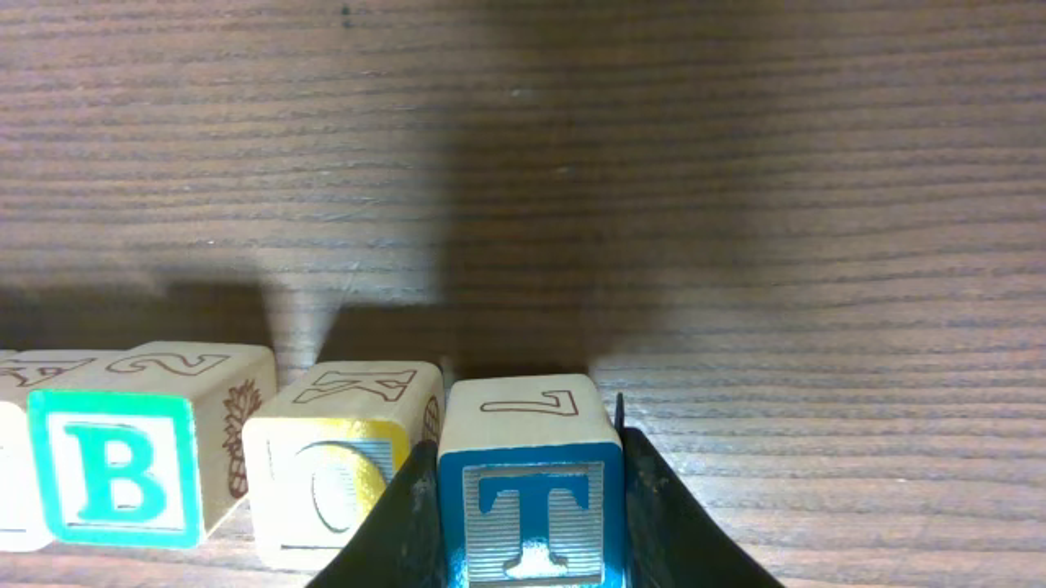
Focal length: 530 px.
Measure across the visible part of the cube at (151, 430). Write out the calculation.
Real size ≈ 4.1 cm
Endpoints: (151, 343), (151, 546)
Size in the image = 546 - 343 = 203 px
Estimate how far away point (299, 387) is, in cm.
10.4
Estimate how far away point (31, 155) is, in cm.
11.3
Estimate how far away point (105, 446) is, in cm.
9.3
